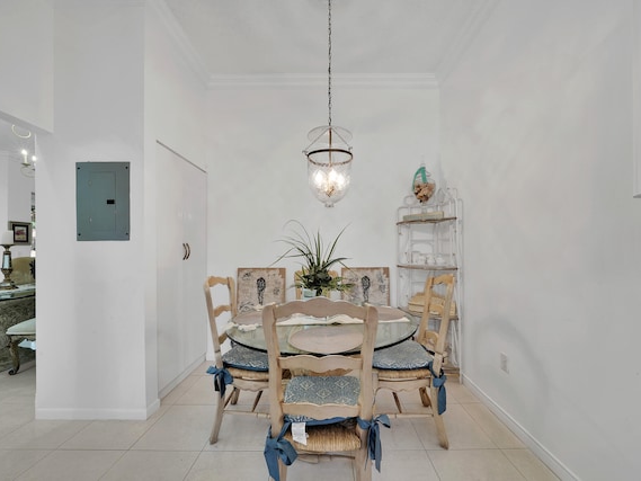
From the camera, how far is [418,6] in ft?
8.11

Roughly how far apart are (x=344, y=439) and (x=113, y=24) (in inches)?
122

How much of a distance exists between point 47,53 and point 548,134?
11.2 ft

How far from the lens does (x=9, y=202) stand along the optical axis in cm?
525

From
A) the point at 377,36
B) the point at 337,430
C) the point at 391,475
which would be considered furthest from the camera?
the point at 377,36

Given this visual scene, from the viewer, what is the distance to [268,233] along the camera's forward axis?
11.5 feet

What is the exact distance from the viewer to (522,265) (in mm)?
2053

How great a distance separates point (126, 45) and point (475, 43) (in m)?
2.80

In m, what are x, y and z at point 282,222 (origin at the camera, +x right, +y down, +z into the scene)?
(-0.42, -0.20, 3.50)

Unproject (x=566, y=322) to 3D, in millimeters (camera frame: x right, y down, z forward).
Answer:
(1322, 443, 1657)

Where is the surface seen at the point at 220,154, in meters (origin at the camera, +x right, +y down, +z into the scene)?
(-1.12, -0.96, 3.54)

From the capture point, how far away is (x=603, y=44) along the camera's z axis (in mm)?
1432

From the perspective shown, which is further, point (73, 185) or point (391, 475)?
point (73, 185)

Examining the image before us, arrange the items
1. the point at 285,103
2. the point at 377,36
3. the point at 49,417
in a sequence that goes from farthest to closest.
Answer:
the point at 285,103 → the point at 377,36 → the point at 49,417

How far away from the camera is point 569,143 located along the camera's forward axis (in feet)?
5.40

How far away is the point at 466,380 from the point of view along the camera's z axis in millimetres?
2853

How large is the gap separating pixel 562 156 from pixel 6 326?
5016mm

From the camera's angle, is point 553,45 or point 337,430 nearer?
point 337,430

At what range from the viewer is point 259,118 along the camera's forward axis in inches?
139

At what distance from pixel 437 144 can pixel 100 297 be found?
3.50 meters

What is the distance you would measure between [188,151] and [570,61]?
3.00 meters

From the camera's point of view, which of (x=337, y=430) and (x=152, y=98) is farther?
(x=152, y=98)

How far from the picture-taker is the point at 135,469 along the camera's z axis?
1825 millimetres
